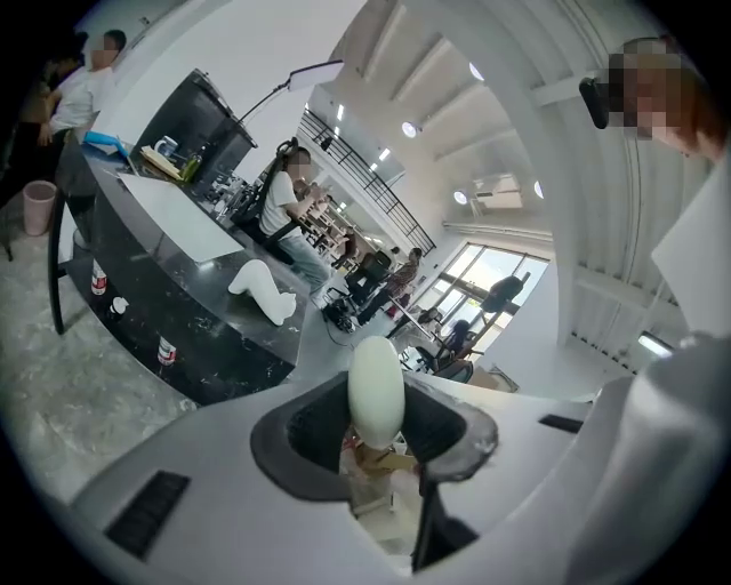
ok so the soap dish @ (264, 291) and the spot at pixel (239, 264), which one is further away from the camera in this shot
I'd go with the spot at pixel (239, 264).

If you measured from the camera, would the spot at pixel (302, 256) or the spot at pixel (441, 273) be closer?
The spot at pixel (302, 256) is the nearer one.

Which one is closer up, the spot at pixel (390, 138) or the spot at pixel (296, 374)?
The spot at pixel (296, 374) is the nearer one.

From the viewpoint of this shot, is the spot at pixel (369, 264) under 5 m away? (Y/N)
Y

